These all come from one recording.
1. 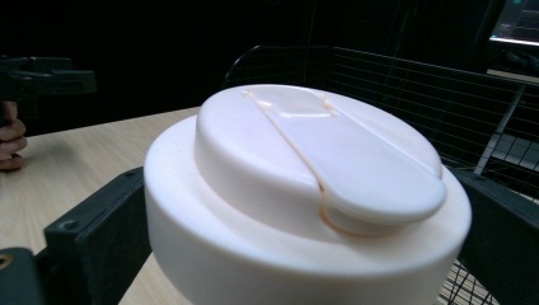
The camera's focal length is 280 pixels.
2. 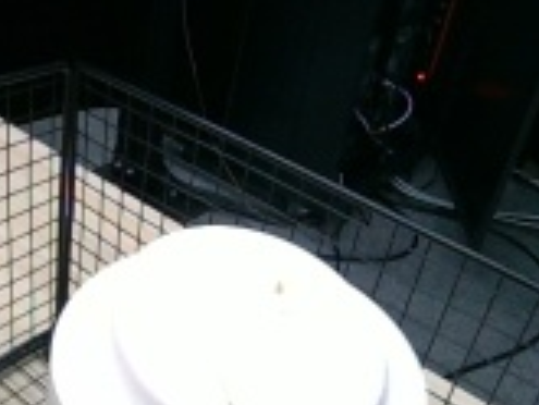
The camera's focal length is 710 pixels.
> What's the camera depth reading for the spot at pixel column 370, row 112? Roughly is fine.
~6 ft
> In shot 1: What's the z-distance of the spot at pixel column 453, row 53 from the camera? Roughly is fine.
~4 ft
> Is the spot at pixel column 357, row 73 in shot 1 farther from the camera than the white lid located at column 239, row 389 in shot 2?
Yes
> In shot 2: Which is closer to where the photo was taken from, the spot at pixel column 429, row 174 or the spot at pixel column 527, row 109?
The spot at pixel column 527, row 109
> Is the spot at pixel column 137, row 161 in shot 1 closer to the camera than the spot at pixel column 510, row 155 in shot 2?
Yes
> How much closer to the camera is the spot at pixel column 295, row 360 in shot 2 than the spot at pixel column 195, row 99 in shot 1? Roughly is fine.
4 ft
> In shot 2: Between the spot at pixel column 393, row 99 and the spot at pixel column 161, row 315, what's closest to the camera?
The spot at pixel column 161, row 315
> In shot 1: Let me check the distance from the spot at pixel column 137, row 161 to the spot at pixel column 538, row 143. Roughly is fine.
~7 ft
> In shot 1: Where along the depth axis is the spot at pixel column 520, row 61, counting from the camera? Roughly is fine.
~4 ft
